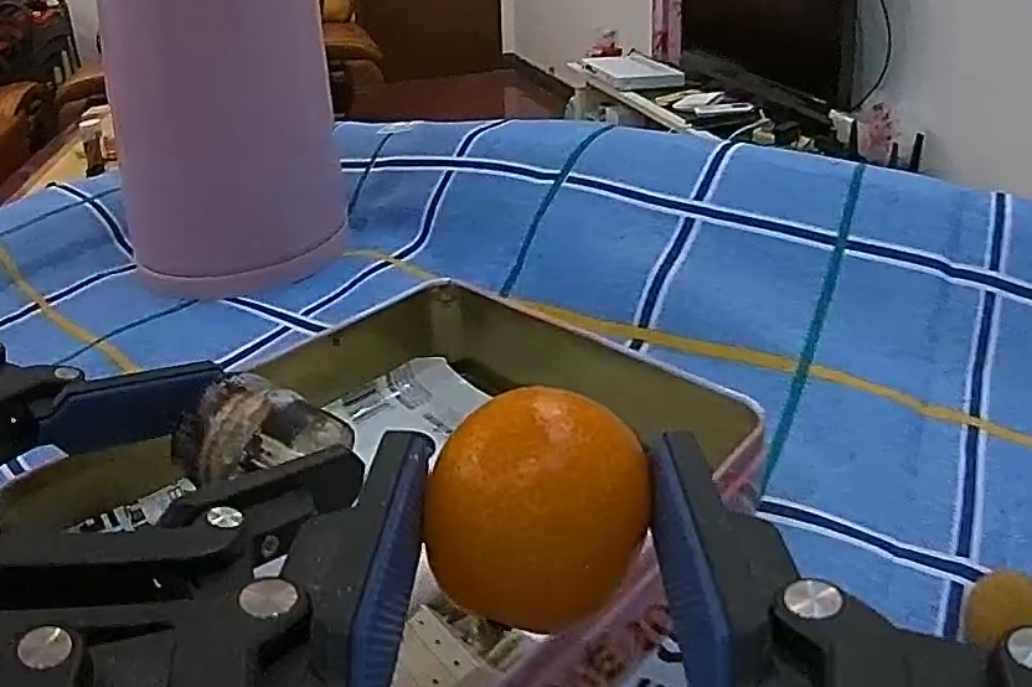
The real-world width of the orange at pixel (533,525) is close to 3.3 cm.
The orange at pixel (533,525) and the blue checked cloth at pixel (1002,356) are 27.6 cm apart.
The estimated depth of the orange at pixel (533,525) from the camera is 10.4 cm.
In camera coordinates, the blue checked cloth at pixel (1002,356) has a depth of 28.8 cm.
